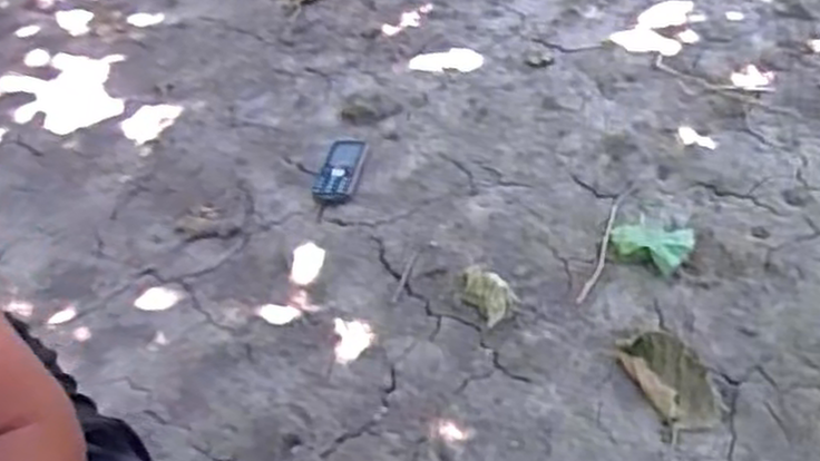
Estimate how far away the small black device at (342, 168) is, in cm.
122.3
